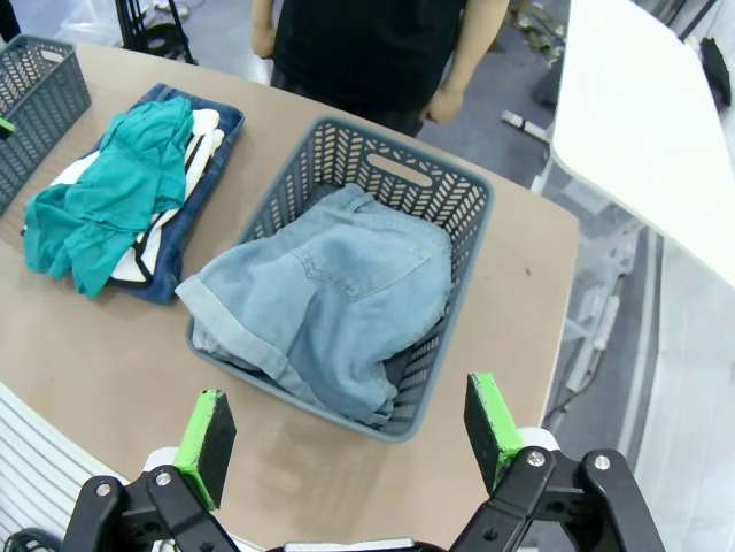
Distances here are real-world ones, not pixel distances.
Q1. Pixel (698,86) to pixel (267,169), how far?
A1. Approximately 138.8 centimeters.

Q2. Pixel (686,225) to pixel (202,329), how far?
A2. Approximately 87.7 centimeters.

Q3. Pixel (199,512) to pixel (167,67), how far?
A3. Approximately 76.1 centimeters.

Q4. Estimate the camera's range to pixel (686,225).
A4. Approximately 67.3 centimeters.

